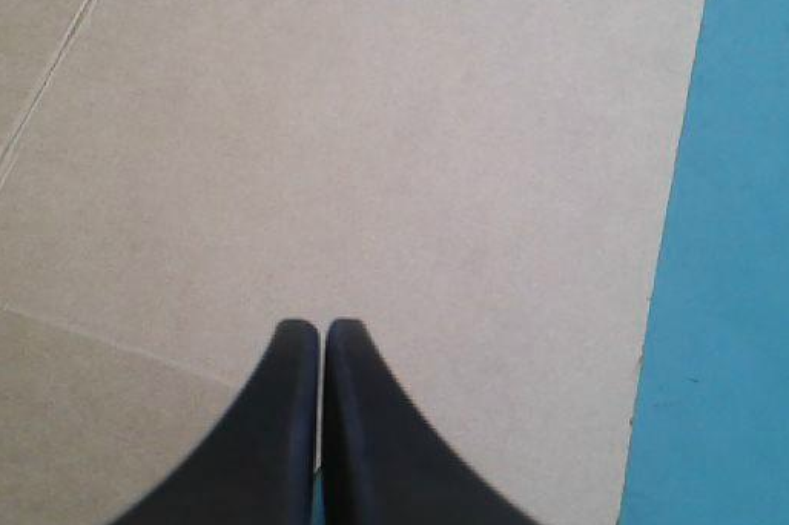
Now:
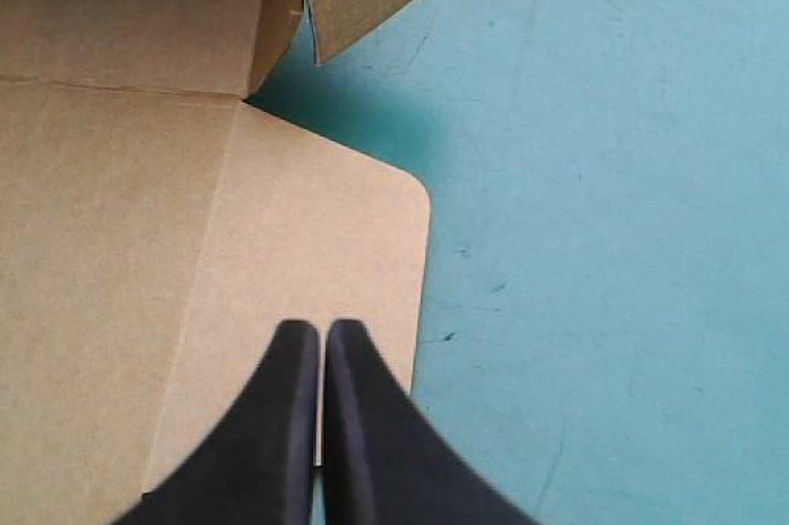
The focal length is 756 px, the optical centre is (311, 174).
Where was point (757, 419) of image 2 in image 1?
[748, 419]
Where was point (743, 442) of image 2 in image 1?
[730, 441]
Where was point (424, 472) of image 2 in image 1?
on the gripper
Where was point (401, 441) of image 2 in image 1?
on the gripper
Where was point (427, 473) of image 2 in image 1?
on the gripper
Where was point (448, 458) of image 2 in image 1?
on the gripper
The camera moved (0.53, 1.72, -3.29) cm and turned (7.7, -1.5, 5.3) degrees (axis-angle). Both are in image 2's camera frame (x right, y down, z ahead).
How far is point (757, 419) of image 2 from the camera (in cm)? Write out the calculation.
Match in image 1: (748, 419)
Lens distortion: small
Without the rotation = (748, 419) rotated by (-7.7, 1.5, -5.3) degrees = (826, 496)
Shift in y = 496 − 419 = 77 px
Pixels from centre = 496 − 174 = 322 px
Depth = (focal length × move down − pixels from centre × move ahead) ÷ shift = (756 × 1.72 − 322 × (-3.29)) ÷ 77 = (1300.32 − (-1059.38)) ÷ 77 = 2359.7 ÷ 77 = 30.6 cm
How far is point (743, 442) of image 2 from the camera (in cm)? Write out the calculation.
Match in image 1: (730, 441)
Lens distortion: small
Without the rotation = (730, 441) rotated by (-7.7, 1.5, -5.3) degrees = (811, 522)
Shift in y = 522 − 442 = 80 px
Pixels from centre = 522 − 174 = 348 px
Depth = (focal length × move down − pixels from centre × move ahead) ÷ shift = (756 × 1.72 − 348 × (-3.29)) ÷ 80 = (1300.32 − (-1144.92)) ÷ 80 = 2445.24 ÷ 80 = 30.6 cm
